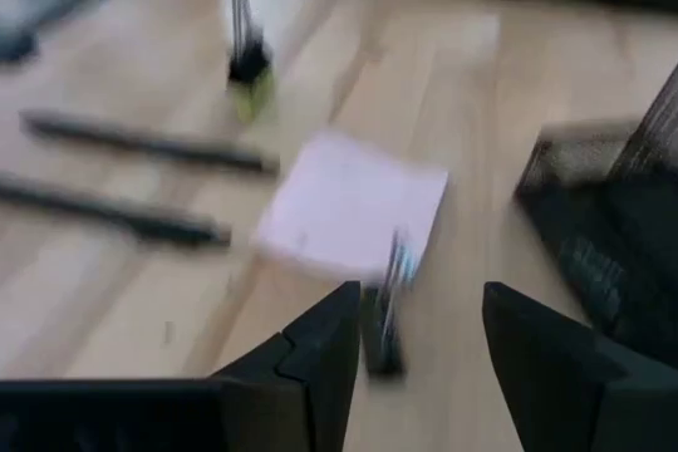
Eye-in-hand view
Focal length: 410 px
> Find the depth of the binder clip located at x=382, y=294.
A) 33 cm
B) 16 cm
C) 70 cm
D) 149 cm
B
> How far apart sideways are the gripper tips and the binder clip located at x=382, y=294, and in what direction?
Left by 1 cm.
